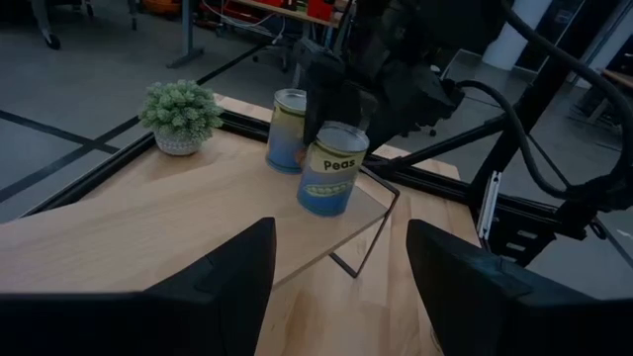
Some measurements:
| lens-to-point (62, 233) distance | 0.29m |
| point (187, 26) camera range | 3.41m |
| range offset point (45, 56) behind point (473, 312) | 2.76m |
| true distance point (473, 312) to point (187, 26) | 4.01m |
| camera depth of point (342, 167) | 0.36m |
